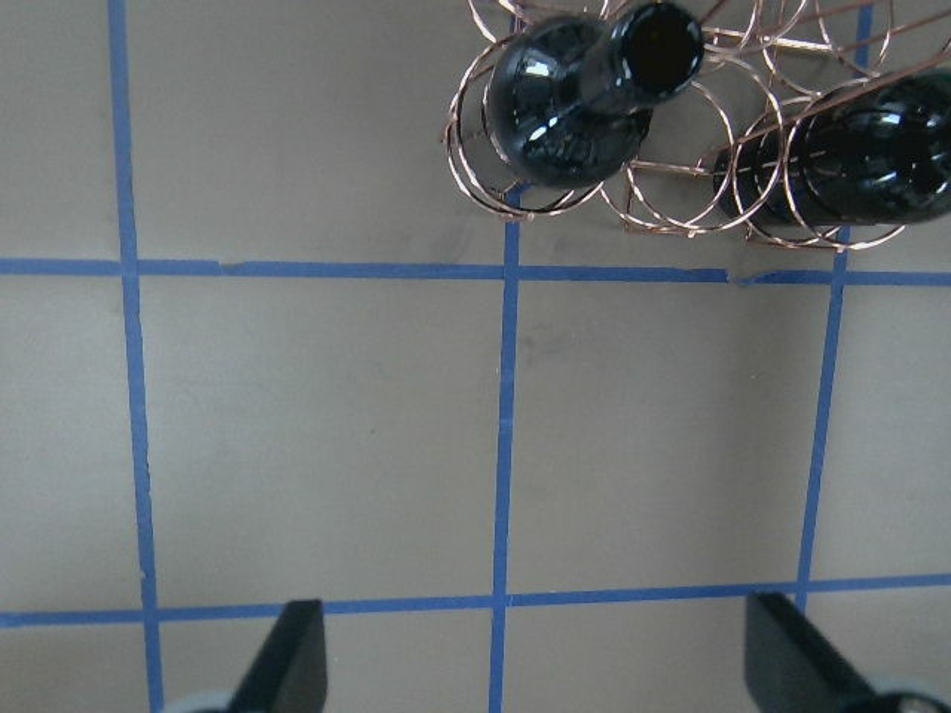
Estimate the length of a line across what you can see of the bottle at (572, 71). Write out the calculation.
Actual span: about 6.5 cm
Endpoints: (522, 34), (646, 127)
Span in the image = sqrt((646 - 522)^2 + (127 - 34)^2) = 155 px
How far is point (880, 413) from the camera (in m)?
0.510
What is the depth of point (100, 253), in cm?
42.8
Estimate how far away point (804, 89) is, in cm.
45.7
